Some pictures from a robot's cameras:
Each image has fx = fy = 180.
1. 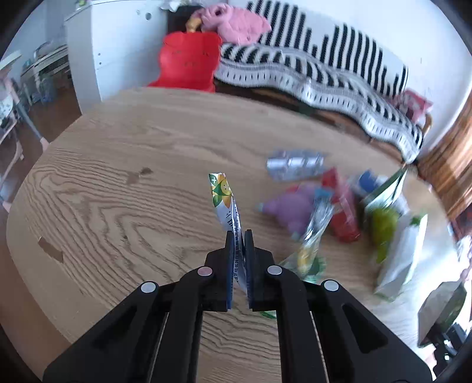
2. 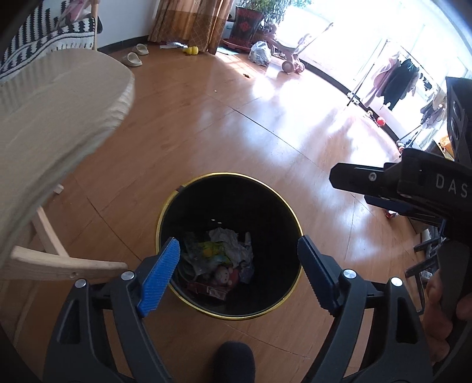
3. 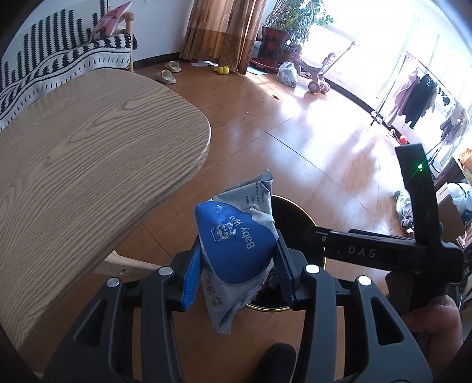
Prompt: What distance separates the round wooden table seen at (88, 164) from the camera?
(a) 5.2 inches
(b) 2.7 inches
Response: (a) 5.2 inches

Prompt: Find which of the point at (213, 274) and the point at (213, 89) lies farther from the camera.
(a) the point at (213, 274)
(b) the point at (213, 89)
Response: (b) the point at (213, 89)

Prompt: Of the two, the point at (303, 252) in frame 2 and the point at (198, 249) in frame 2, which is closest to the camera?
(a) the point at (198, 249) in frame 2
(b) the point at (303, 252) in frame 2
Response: (b) the point at (303, 252) in frame 2

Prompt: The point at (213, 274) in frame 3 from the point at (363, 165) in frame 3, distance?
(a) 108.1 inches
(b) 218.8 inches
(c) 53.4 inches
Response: (c) 53.4 inches

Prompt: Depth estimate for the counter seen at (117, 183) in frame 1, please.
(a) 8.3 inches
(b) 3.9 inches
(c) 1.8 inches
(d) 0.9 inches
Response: (a) 8.3 inches

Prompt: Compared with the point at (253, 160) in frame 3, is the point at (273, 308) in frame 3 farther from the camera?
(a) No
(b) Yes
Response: (a) No

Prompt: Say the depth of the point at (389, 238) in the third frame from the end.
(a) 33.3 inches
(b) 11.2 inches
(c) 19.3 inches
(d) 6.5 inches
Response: (d) 6.5 inches

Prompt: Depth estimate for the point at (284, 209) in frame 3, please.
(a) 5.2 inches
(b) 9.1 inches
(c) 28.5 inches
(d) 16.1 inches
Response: (d) 16.1 inches

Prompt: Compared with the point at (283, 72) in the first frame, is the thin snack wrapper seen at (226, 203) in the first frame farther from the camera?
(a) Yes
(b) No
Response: (b) No

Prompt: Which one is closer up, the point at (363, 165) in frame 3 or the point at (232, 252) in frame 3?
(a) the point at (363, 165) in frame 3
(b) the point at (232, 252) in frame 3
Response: (b) the point at (232, 252) in frame 3

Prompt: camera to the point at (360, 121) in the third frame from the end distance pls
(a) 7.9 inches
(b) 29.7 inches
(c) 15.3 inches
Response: (b) 29.7 inches

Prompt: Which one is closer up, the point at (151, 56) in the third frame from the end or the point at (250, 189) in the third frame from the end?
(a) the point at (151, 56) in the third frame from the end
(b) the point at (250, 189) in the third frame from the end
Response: (b) the point at (250, 189) in the third frame from the end

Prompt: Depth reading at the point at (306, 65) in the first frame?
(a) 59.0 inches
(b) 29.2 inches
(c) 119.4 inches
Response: (b) 29.2 inches

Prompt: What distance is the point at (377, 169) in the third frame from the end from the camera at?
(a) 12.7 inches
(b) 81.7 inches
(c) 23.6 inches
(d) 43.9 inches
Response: (a) 12.7 inches

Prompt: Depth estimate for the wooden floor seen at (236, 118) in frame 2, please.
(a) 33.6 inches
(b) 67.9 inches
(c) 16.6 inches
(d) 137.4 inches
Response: (a) 33.6 inches

